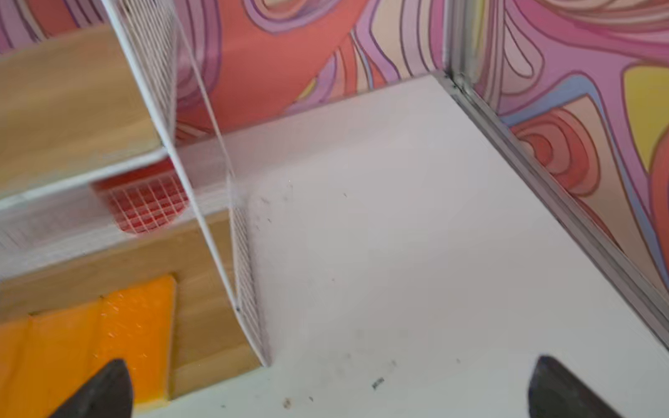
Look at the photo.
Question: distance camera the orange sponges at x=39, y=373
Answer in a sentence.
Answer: The range from the camera to the orange sponges at x=39, y=373 is 15.6 inches.

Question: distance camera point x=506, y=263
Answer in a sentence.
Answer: The range from the camera to point x=506, y=263 is 17.4 inches.

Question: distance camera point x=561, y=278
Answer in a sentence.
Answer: The range from the camera to point x=561, y=278 is 16.6 inches.

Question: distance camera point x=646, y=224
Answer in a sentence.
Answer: The range from the camera to point x=646, y=224 is 17.0 inches.

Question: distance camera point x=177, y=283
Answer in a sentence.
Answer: The range from the camera to point x=177, y=283 is 18.1 inches.

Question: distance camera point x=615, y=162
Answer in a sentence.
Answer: The range from the camera to point x=615, y=162 is 17.3 inches.

